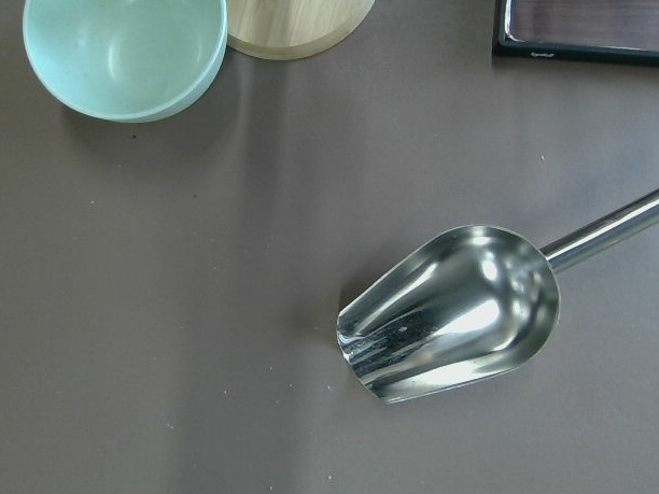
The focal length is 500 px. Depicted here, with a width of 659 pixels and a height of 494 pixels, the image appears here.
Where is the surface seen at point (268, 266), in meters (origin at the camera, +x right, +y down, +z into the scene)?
(-0.044, 0.014, 0.362)

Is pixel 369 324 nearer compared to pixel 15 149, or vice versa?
pixel 369 324

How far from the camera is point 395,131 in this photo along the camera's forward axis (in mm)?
361

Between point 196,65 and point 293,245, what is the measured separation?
148mm

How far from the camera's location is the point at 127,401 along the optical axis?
363mm

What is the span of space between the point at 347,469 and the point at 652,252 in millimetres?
263

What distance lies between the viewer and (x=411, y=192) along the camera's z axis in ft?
1.18

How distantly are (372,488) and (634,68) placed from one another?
13.88 inches

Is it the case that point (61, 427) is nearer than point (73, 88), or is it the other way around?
point (73, 88)

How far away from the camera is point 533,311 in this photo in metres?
0.32

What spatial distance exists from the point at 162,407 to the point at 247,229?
142 mm

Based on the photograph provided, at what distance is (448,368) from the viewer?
0.33 m

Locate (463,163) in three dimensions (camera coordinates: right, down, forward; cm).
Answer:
(9.6, -6.0, 35.7)

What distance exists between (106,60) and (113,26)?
2.6 centimetres

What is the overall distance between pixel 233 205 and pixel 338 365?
0.14 metres

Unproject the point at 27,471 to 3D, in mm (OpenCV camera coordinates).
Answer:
(-221, 165, 364)

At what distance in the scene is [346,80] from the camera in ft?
1.20

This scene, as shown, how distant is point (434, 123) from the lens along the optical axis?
36.0 centimetres

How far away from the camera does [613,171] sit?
0.35m

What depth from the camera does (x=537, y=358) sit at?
0.35m

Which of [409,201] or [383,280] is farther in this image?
[409,201]
